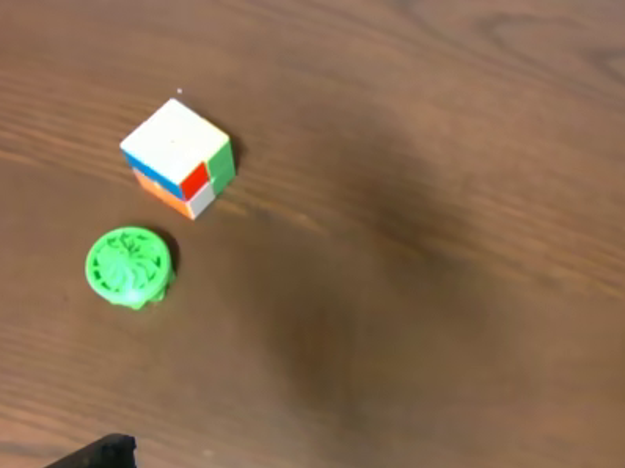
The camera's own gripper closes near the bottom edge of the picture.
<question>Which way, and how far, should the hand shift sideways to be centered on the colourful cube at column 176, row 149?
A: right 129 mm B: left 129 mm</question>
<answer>B</answer>
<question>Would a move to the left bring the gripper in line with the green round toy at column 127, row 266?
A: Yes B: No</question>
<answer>A</answer>
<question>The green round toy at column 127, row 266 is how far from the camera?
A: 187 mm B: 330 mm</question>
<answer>B</answer>
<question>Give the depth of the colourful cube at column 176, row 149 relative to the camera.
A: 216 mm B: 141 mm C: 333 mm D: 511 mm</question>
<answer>C</answer>
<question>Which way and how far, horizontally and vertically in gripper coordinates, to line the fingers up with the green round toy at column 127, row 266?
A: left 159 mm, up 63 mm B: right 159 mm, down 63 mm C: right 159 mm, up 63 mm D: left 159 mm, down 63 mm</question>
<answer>D</answer>
